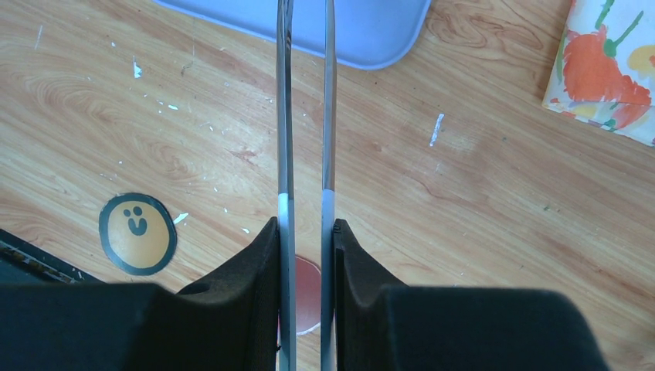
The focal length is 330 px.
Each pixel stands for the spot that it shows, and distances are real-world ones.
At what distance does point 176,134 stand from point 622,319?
16.16 inches

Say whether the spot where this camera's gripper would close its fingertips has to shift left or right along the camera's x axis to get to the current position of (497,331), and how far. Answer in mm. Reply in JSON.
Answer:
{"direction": "right", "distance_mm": 22}

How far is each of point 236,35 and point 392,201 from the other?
182mm

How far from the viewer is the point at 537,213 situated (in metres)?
0.262

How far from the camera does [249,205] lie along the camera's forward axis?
11.78 inches

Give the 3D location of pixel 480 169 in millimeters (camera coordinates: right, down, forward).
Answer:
(122, -11, 259)

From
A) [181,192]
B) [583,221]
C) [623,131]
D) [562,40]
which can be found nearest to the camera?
[562,40]

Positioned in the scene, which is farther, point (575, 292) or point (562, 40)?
point (575, 292)

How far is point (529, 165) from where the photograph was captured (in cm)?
25.3

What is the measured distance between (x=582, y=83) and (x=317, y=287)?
0.829 feet

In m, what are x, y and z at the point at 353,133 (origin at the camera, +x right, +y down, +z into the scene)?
(0.023, -0.040, 0.267)

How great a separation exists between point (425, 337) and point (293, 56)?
0.835ft

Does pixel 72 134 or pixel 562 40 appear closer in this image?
pixel 562 40

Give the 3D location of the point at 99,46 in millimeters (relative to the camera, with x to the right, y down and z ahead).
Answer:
(-191, -116, 279)

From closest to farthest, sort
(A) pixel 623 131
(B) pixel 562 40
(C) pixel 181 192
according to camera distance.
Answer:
(B) pixel 562 40 → (A) pixel 623 131 → (C) pixel 181 192

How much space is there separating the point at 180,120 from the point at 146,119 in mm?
33

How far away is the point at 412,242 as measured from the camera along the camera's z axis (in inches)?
11.23

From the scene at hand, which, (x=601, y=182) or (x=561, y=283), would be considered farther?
(x=561, y=283)

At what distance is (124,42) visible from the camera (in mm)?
275

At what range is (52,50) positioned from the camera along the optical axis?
0.287 m

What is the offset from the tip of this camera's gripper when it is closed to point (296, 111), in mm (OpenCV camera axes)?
(-16, -78, 120)

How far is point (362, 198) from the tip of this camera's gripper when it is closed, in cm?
13.7

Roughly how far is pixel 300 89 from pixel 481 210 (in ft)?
0.575

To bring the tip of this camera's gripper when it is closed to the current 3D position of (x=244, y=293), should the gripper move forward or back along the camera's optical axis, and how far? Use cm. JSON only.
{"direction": "back", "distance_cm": 8.2}

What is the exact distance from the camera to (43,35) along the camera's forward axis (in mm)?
284

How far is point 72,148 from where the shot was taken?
311 mm

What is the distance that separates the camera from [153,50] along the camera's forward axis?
27.3 centimetres
